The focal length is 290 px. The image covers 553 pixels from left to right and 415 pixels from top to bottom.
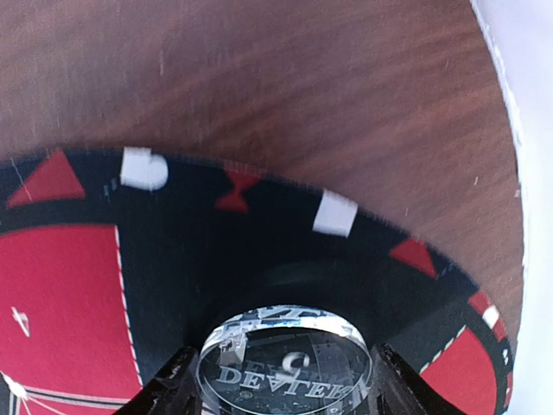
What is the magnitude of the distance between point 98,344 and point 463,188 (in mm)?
150

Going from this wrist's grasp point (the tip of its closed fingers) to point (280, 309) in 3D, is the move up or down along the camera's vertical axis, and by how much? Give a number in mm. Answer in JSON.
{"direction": "up", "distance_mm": 21}

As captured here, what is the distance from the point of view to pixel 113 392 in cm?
9.6

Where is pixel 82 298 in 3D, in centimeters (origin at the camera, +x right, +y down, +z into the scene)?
(-7.2, 3.4, 8.6)

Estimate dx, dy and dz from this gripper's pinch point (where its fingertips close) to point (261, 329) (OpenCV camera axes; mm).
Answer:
(-7, -18, -10)

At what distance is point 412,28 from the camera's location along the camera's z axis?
80mm

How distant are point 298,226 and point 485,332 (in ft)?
0.357

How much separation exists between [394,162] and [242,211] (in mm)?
50

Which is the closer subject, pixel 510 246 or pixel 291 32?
pixel 291 32

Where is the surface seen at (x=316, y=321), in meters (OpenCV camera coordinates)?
(0.011, 0.036, 0.086)

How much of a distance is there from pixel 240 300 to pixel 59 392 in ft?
0.374

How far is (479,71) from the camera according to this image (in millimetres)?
85

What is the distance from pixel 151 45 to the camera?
74 millimetres

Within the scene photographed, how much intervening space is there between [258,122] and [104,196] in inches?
2.09

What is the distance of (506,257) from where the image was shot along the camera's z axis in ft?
0.332

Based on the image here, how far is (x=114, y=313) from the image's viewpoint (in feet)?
0.289

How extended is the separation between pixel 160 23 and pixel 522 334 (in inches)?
8.62

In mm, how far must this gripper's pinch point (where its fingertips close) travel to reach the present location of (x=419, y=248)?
61

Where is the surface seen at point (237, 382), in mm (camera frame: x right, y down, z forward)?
(-14, 59, 85)

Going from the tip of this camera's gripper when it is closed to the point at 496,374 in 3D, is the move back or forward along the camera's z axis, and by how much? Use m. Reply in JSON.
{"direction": "forward", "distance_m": 0.025}

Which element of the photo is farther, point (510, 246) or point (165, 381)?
point (510, 246)

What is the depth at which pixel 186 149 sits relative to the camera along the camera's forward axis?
0.081 m

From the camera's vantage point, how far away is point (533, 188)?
3.84 inches

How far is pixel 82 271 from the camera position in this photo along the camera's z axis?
0.084m
